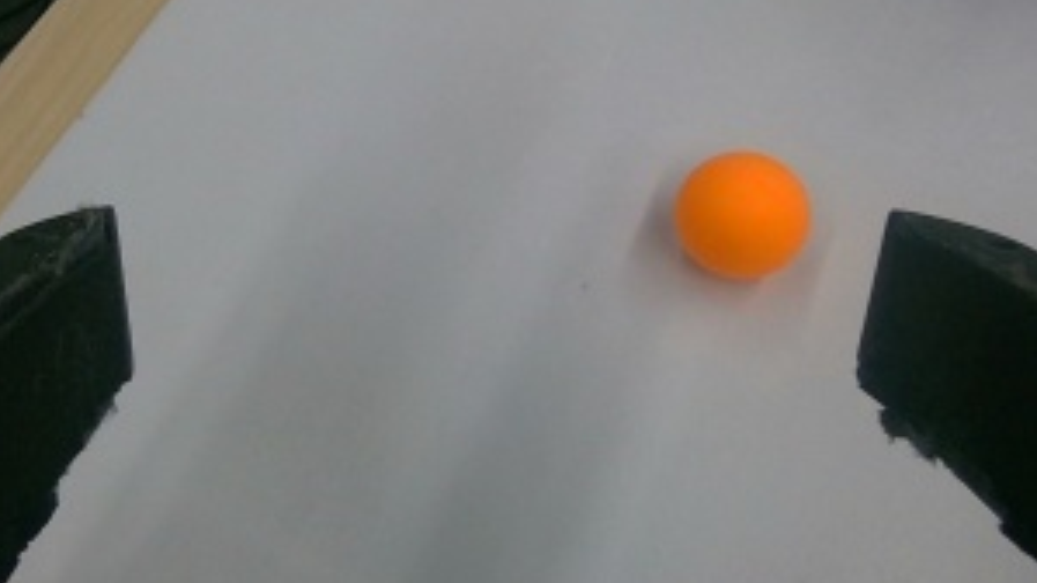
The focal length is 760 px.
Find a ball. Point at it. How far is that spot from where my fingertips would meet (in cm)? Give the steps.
Where the fingertips would meet: at (490, 234), depth ≈ 11.4 cm
Ball: at (743, 216), depth ≈ 22.5 cm
Forward = object depth − fingertip depth = 22.5 − 11.4 = 11.1 cm
Right of the fingertips ≈ 8.5 cm
Down from the fingertips ≈ 0.2 cm
Total distance = √(forward² + right² + down²) = √(11.1² + 8.5² + 0.2²) = 14.0 cm
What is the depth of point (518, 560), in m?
0.224
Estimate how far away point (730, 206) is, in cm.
22.6
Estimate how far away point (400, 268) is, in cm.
28.1
